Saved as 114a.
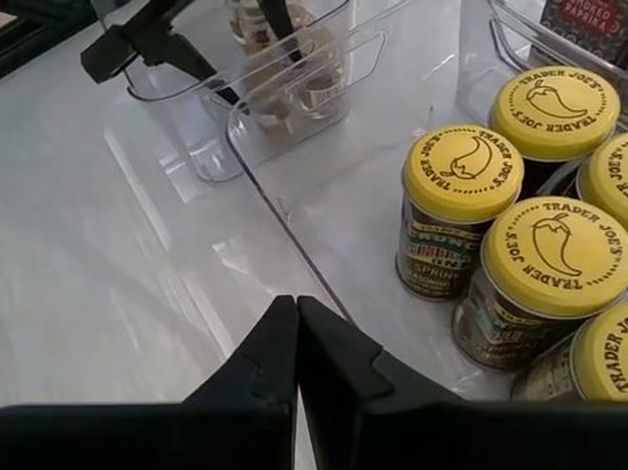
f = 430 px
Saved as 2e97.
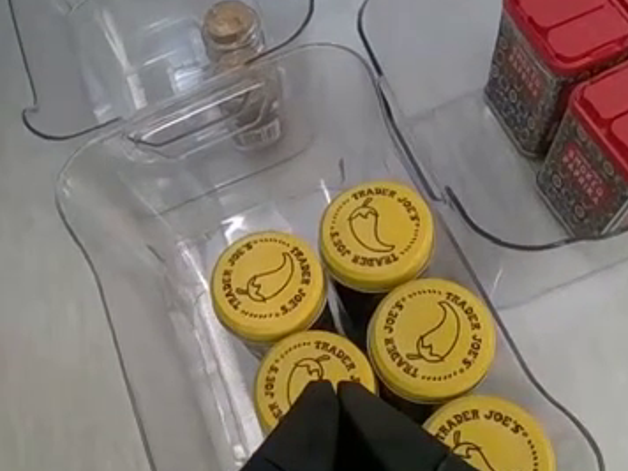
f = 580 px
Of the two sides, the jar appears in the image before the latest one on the right.
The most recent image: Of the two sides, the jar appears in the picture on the right.
